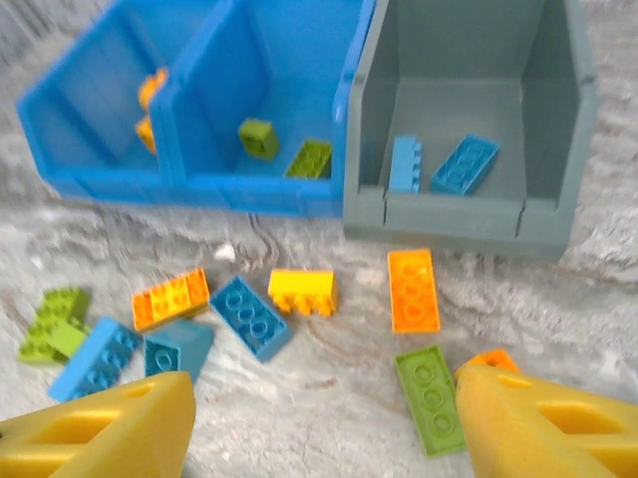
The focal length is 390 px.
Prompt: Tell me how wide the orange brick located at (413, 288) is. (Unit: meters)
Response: approx. 0.032 m

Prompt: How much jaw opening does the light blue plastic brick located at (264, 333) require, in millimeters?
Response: approx. 31 mm

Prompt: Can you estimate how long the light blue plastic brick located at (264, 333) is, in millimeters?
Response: approx. 67 mm

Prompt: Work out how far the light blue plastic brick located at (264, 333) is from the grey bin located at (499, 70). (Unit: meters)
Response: approx. 0.358 m

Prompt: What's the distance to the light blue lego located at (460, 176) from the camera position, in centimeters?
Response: approx. 33.0 cm

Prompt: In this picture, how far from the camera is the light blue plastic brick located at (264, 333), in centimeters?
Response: approx. 28.1 cm

